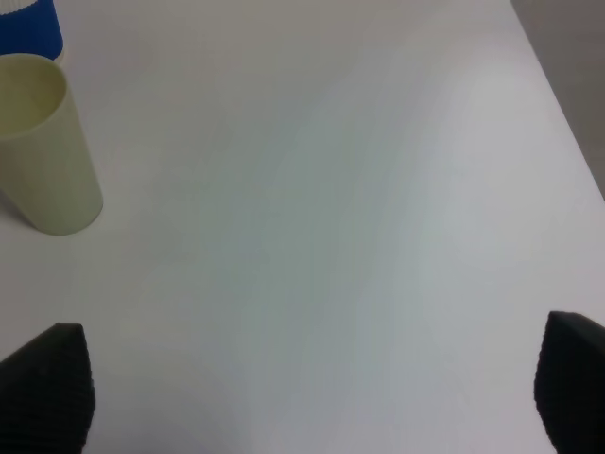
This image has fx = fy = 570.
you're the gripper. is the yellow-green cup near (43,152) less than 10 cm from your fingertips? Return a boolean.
false
